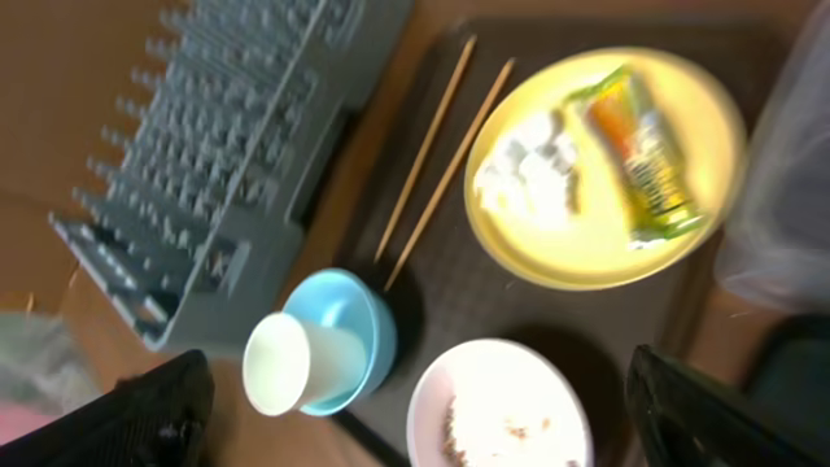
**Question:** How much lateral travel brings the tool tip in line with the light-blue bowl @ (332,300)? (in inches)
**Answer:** Left: 3.0 in.

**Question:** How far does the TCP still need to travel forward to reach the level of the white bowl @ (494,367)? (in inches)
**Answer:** 6.4 in.

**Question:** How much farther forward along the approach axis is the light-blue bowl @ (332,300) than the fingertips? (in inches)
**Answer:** 10.2 in.

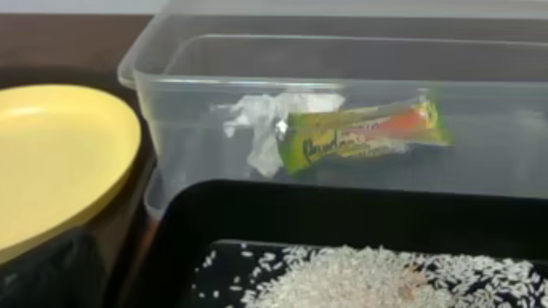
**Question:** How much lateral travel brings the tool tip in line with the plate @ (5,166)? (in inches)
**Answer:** Left: 9.7 in.

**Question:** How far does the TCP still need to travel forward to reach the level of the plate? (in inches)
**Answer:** 9.3 in.

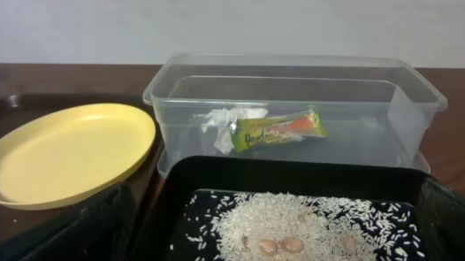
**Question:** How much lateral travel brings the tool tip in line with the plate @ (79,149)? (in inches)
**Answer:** Left: 9.7 in.

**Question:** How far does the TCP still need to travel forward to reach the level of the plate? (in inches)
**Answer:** 9.1 in.

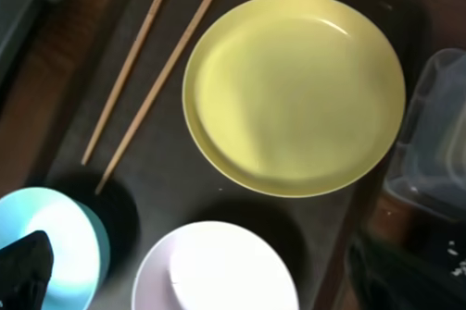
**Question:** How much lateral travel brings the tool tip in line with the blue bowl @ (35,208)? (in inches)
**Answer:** Left: 5.7 in.

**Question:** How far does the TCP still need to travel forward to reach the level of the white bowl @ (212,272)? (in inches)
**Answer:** 4.6 in.

